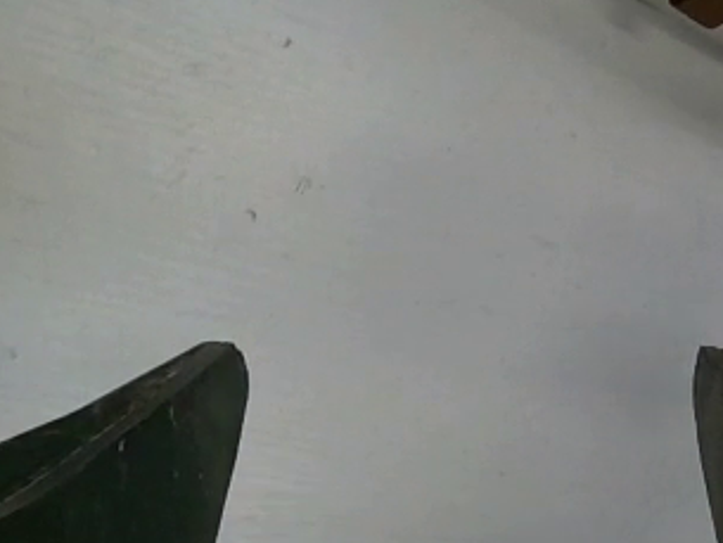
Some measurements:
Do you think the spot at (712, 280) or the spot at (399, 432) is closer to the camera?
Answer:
the spot at (399, 432)
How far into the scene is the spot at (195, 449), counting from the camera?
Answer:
5.2 in
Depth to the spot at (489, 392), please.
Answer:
13.8 in
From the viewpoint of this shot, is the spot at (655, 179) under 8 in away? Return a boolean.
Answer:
false
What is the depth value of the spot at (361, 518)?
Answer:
13.0 in
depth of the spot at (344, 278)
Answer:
12.5 in
